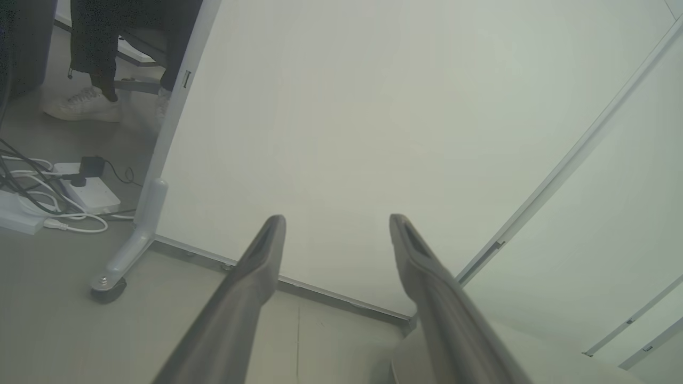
I want to know how far the spot at pixel (x=259, y=119) is from the camera. In inches, please. Number only.
23.2
I want to know how far the spot at pixel (x=381, y=276) is from the camera. In inches, please. Number only.
34.5
I want to know how far the spot at pixel (x=73, y=348) is from the camera. In inches, please. Number only.
18.2
I want to know how far the spot at pixel (x=343, y=274) is from the camera. In inches, please. Number only.
33.4
I want to know how far the spot at pixel (x=461, y=229) is from the camera. In inches, please. Number only.
32.7
I want to know how far the spot at pixel (x=55, y=180) is from the camera. In inches, please. Number only.
28.2
